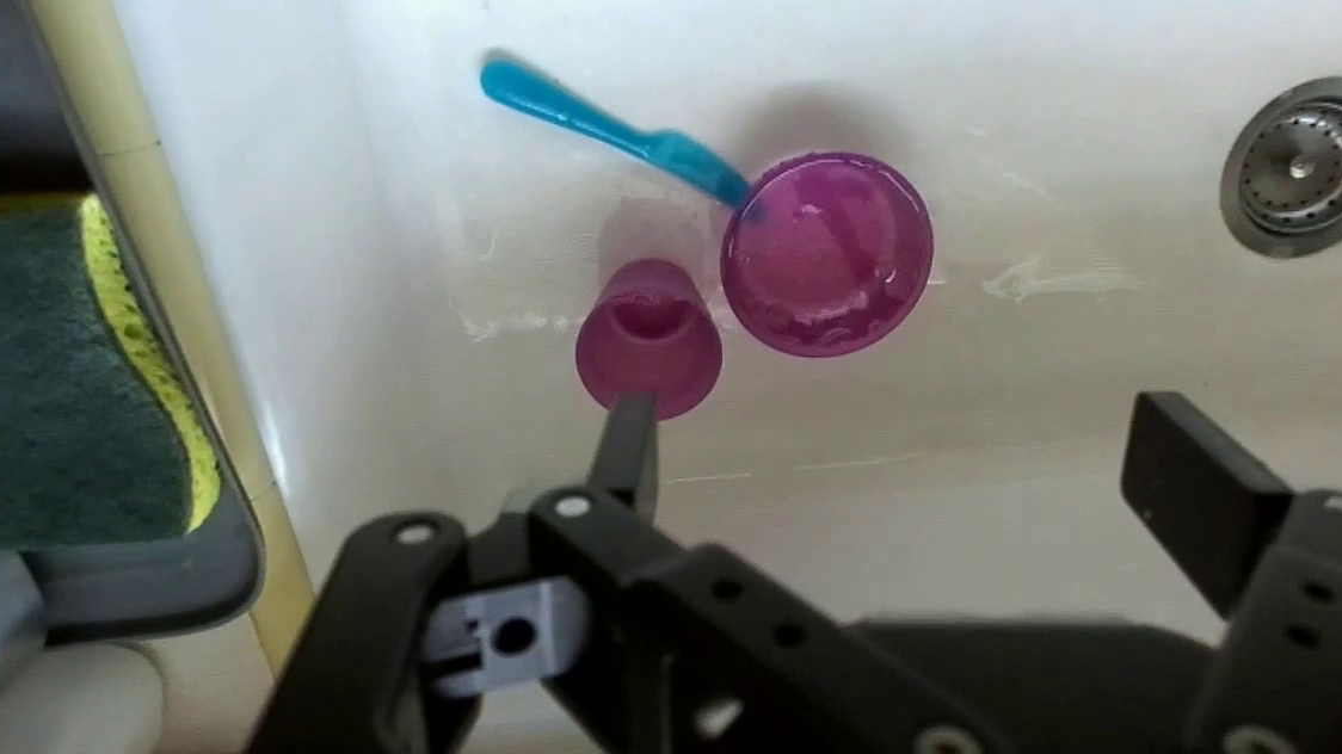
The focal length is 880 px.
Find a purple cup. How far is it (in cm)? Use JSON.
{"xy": [648, 344], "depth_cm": 51.7}
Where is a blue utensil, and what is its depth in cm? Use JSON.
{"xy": [585, 122], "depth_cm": 48.1}
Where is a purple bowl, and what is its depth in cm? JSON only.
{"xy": [829, 253], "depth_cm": 52.0}
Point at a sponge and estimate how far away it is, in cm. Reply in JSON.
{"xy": [60, 372], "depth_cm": 26.9}
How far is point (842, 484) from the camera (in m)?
0.58
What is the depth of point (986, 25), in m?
0.48
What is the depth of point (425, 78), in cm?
46.5
